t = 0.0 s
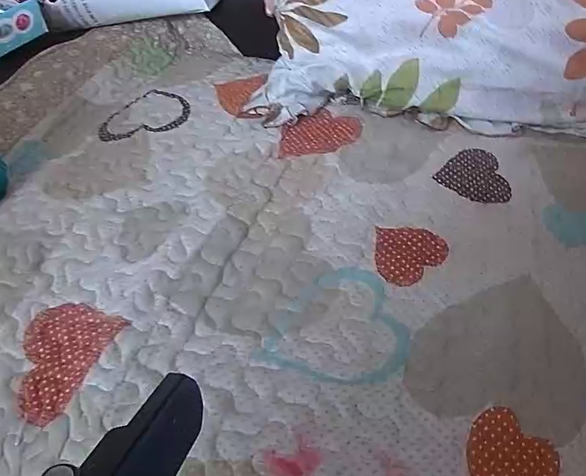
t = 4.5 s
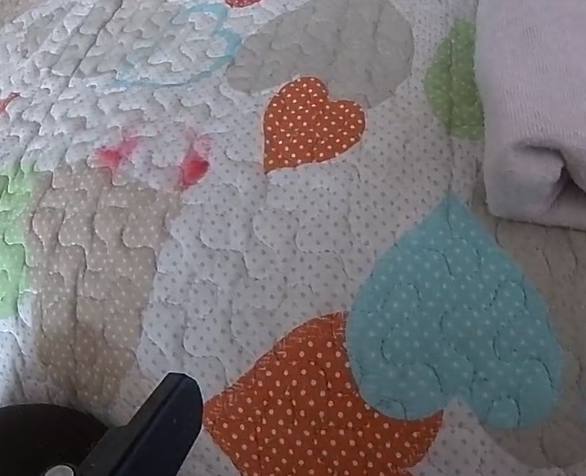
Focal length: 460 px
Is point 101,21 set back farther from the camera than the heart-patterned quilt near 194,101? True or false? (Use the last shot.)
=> True.
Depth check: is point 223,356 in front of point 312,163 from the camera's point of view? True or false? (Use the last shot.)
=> True.
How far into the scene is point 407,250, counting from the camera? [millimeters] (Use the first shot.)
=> Approximately 333mm.
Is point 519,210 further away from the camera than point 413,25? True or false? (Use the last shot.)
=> False.
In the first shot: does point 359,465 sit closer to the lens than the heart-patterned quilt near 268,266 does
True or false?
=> True.
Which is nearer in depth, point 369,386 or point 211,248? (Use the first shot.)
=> The closer one is point 369,386.
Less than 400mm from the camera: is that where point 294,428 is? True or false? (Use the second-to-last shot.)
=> True.
